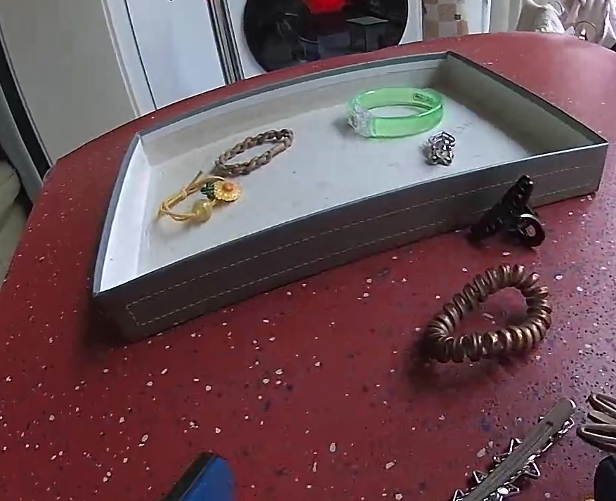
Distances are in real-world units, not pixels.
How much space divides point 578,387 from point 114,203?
27.4 cm

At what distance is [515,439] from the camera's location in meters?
0.129

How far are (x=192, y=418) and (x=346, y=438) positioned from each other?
68mm

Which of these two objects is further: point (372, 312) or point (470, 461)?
point (372, 312)

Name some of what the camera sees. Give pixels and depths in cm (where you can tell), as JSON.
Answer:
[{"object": "bronze coil tie", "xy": [488, 315]}, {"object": "grey tray", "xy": [267, 272], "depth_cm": 20.7}]

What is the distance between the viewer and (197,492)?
8.9 cm

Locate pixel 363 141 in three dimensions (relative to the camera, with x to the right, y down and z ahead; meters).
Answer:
(0.037, -0.079, 0.306)

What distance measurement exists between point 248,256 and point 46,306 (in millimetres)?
176

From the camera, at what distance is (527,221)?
19.8cm

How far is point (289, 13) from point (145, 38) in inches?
16.51

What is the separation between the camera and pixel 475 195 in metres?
0.207

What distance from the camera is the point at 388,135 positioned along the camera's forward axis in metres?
0.301

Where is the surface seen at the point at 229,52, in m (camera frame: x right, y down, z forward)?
(-0.222, -0.505, 1.018)

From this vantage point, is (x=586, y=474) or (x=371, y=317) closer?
(x=586, y=474)

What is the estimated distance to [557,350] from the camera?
15.3 centimetres

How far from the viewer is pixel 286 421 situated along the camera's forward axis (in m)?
0.159

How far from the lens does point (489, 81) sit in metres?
0.313

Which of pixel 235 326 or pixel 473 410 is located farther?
pixel 235 326
